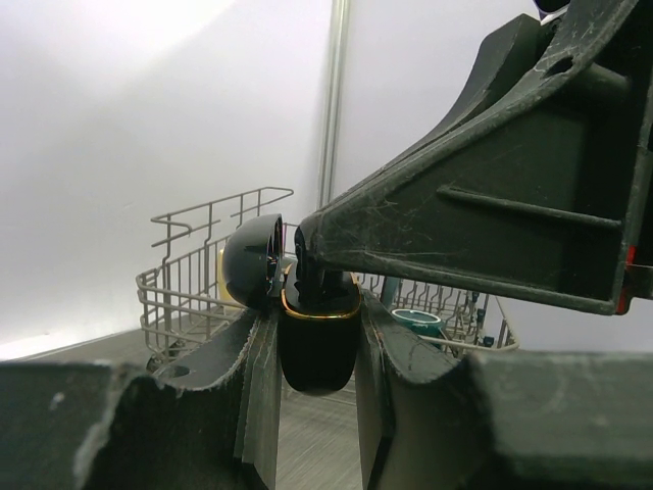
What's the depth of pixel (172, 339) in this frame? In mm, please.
Around 638 millimetres.

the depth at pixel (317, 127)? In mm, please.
Close to 1015 millimetres.

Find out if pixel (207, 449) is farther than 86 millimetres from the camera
No.

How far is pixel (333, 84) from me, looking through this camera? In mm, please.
Estimated at 1004 millimetres.

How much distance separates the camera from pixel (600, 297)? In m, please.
Roughly 0.102 metres.

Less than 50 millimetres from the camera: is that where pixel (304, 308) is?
No.

